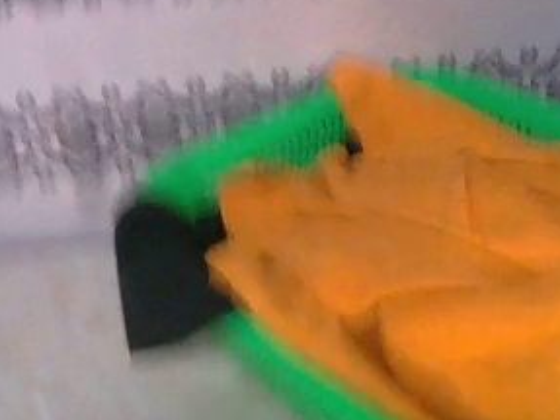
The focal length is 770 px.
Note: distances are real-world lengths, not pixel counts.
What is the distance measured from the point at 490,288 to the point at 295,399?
0.149 meters

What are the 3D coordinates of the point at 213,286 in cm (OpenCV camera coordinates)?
(-3.0, 3.4, 35.1)

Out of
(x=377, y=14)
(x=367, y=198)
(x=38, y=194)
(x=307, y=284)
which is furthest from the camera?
(x=38, y=194)

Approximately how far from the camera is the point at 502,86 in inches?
19.65

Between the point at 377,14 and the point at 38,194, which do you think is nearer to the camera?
the point at 377,14

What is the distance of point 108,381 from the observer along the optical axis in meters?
0.451

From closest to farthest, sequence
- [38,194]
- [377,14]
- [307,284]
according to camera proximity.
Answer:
[307,284]
[377,14]
[38,194]

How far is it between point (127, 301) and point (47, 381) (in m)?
0.099

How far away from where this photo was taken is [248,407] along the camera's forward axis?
42.7 cm

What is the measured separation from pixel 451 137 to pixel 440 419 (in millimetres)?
226

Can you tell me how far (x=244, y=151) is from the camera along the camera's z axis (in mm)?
471

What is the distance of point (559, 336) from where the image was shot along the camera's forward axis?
305mm

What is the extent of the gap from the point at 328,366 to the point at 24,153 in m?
0.347

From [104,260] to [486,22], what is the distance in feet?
1.033

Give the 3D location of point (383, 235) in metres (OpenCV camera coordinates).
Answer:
(0.049, 0.011, 0.361)

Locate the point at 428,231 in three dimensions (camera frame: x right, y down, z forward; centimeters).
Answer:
(6.9, 1.0, 35.6)

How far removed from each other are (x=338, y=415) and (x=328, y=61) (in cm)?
29.7

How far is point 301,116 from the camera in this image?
0.495 metres

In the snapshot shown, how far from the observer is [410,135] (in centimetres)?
48.7

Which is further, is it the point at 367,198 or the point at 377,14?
the point at 377,14

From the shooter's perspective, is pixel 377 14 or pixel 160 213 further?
pixel 377 14

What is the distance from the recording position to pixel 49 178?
572 millimetres

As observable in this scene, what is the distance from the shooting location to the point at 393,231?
362mm
